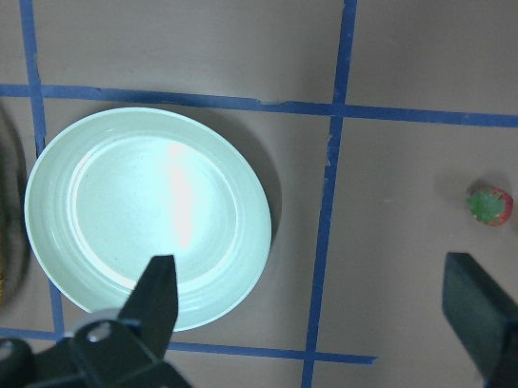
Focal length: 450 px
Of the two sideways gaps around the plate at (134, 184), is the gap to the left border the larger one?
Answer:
No.
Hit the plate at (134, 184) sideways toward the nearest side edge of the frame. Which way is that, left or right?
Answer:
Left.
